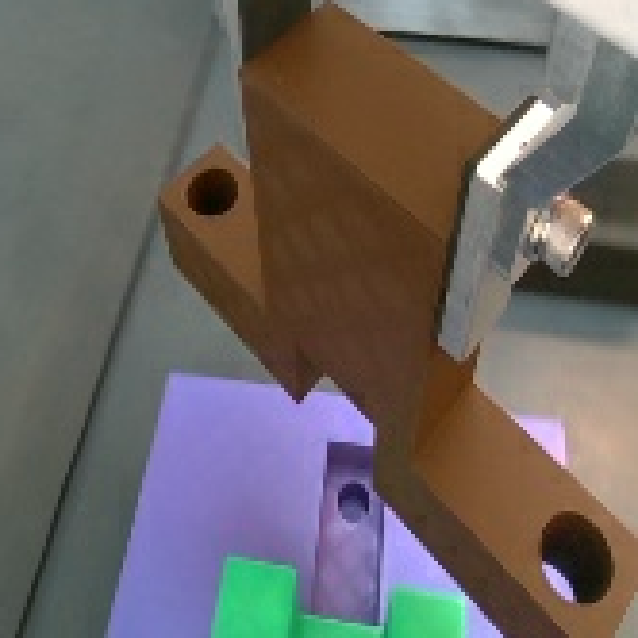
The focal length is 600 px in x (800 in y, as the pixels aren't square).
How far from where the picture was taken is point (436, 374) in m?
0.160

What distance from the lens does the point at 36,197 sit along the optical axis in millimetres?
412

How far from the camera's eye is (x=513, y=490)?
0.589 feet

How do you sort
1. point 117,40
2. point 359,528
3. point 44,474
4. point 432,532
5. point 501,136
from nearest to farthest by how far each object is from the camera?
point 501,136
point 432,532
point 359,528
point 44,474
point 117,40

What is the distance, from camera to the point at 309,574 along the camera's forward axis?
30.1 centimetres

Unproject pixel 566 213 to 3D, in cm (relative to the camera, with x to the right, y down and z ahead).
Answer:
(4.7, -1.5, 11.3)

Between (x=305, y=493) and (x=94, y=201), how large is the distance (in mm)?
244

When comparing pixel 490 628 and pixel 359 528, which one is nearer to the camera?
pixel 490 628

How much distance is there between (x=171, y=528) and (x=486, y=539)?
0.193 meters

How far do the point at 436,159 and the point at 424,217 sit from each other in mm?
14

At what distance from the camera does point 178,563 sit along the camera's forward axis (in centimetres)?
30.6

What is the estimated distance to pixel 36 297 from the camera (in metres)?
0.395

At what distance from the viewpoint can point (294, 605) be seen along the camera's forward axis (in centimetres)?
25.0

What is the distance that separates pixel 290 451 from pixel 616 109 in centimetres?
26.0

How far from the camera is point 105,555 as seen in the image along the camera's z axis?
36.5 centimetres

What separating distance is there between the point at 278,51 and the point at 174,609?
0.723ft

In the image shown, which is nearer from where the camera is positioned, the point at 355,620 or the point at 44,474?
the point at 355,620

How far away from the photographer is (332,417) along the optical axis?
343mm

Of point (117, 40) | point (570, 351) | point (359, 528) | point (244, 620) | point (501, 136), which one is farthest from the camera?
point (117, 40)

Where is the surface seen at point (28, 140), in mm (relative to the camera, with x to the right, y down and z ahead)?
(-201, -93, 418)

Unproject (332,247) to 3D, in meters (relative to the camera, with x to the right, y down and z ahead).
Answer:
(0.004, -0.014, 0.156)

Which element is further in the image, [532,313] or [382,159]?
[532,313]

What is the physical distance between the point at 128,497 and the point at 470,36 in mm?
448
